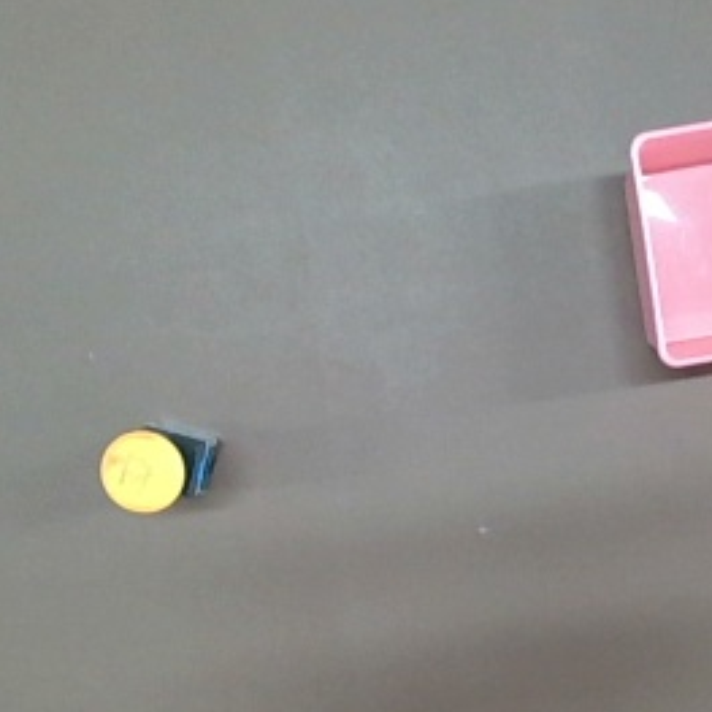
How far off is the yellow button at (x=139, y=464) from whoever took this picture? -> About 48.8 cm.
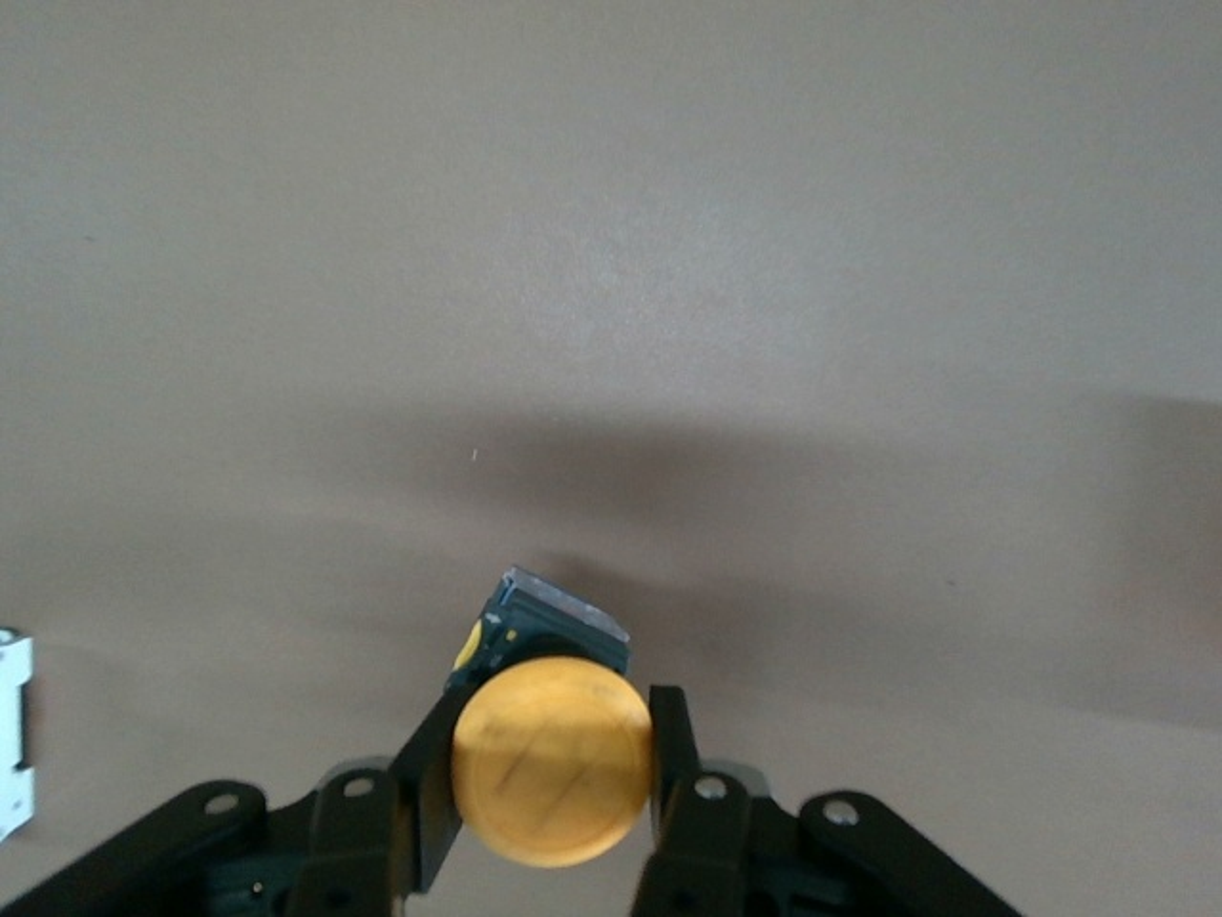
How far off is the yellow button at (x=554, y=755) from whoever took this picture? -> About 13.0 cm.
